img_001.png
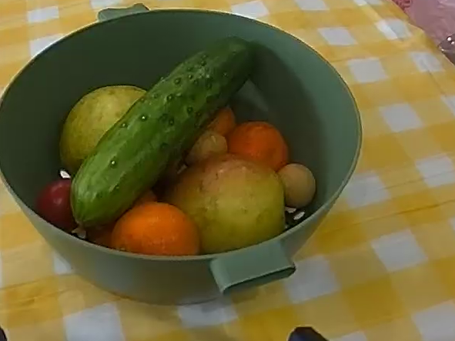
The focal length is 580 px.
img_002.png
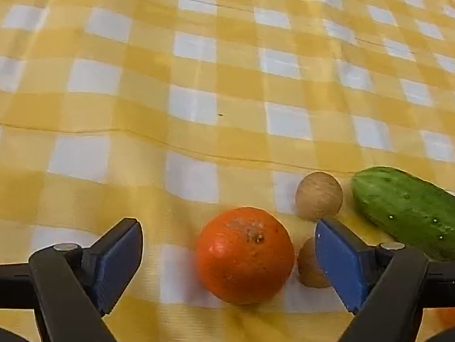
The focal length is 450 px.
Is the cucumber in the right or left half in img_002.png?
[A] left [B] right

B

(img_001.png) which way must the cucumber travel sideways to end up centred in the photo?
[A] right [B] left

A

